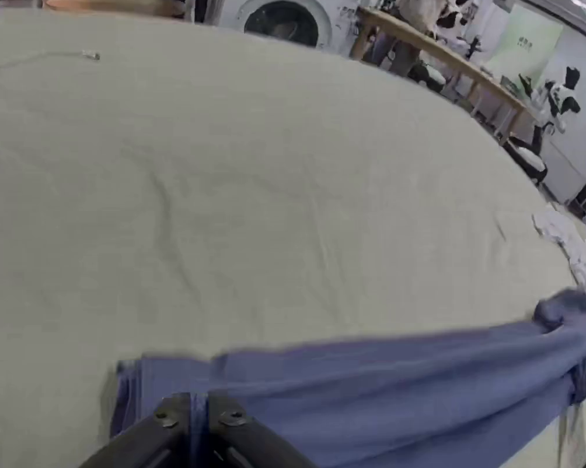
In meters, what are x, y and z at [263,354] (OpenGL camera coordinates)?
(-0.018, -0.083, -0.222)

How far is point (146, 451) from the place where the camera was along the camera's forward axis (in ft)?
0.221

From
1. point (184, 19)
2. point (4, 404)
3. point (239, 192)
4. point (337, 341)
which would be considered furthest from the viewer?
point (184, 19)

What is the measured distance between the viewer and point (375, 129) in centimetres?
59.7

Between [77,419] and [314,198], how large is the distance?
0.304m

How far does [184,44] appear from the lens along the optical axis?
1.905ft

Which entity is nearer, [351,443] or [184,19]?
[351,443]

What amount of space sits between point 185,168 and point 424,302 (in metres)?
0.281

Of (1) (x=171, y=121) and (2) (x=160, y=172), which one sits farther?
(1) (x=171, y=121)

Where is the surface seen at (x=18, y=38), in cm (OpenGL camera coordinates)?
(-46.7, 38.3, -39.4)

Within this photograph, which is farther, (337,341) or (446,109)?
(446,109)

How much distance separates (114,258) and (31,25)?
651 millimetres

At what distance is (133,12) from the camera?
115.0 cm

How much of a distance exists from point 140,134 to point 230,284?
0.653ft

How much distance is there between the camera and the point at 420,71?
389.0 cm

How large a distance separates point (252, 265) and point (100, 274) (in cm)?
12.1

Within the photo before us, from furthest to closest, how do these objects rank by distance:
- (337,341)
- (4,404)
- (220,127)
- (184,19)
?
(184,19), (220,127), (337,341), (4,404)

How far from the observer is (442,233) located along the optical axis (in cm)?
44.8

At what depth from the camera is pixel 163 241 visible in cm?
24.5

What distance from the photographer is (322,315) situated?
269 mm

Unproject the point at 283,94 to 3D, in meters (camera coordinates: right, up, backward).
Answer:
(-0.006, 0.237, -0.544)

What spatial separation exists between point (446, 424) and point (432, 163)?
1.670 ft

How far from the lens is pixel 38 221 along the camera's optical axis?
0.201m
